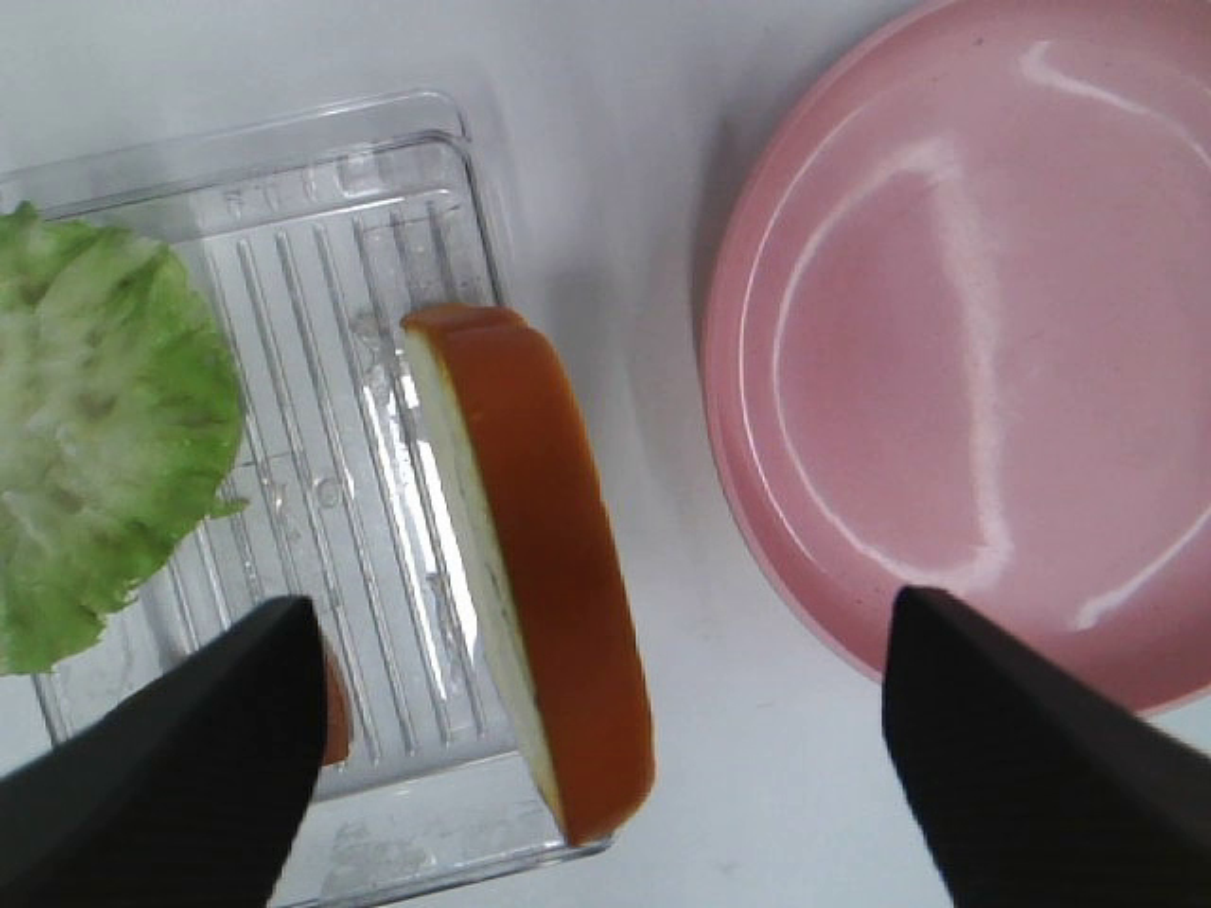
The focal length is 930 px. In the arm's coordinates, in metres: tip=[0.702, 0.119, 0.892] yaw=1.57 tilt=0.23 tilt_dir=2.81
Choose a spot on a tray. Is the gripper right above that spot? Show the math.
Tray: at (326, 222)
Spot straight below the gripper: (585, 589)
Error right in the image ≈ -0.065 m
Error up in the image ≈ 0.062 m
Image right, in the arm's axes = (cos(yaw), sin(yaw)) = (cos(1.57), sin(1.57)) = (0.001, 1.000)
Image up, in the arm's axes = (-sin(yaw), cos(yaw)) = (-1.000, 0.001)
Move = error right × image right + error up × image up = -0.065 × (0.001, 1.000) + 0.062 × (-1.000, 0.001) = (-0.062, -0.065) m
New position = tip + move = (0.702, 0.119) + (-0.062, -0.065) = (0.640, 0.054) m
Distance to move = √((-0.062)² + (-0.065)²) = 0.090 m
Lined up (within 0.02 m)? 0.090 ≥ 0.02, so no
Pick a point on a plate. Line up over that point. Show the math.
Plate: at (956, 364)
Spot straight below the gripper: (585, 589)
Error right in the image ≈ 0.121 m
Error up in the image ≈ 0.025 m
Image right, in the arm's axes = (cos(yaw), sin(yaw)) = (cos(1.57), sin(1.57)) = (0.001, 1.000)
Image up, in the arm's axes = (-sin(yaw), cos(yaw)) = (-1.000, 0.001)
Move = error right × image right + error up × image up = 0.121 × (0.001, 1.000) + 0.025 × (-1.000, 0.001) = (-0.025, 0.121) m
New position = tip + move = (0.702, 0.119) + (-0.025, 0.121) = (0.677, 0.240) m
Distance to move = √((-0.025)² + 0.121²) = 0.124 m
Lined up already (within 0.02 m)? 0.124 ≥ 0.02, so no
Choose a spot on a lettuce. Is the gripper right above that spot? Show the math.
Lettuce: at (120, 383)
Spot straight below the gripper: (585, 589)
Error right in the image ≈ -0.116 m
Error up in the image ≈ 0.017 m
Image right, in the arm's axes = (cos(yaw), sin(yaw)) = (cos(1.57), sin(1.57)) = (0.001, 1.000)
Image up, in the arm's axes = (-sin(yaw), cos(yaw)) = (-1.000, 0.001)
Move = error right × image right + error up × image up = -0.116 × (0.001, 1.000) + 0.017 × (-1.000, 0.001) = (-0.017, -0.116) m
New position = tip + move = (0.702, 0.119) + (-0.017, -0.116) = (0.685, 0.003) m
Distance to move = √((-0.017)² + (-0.116)²) = 0.117 m
Lined up (within 0.02 m)? 0.117 ≥ 0.02, so no
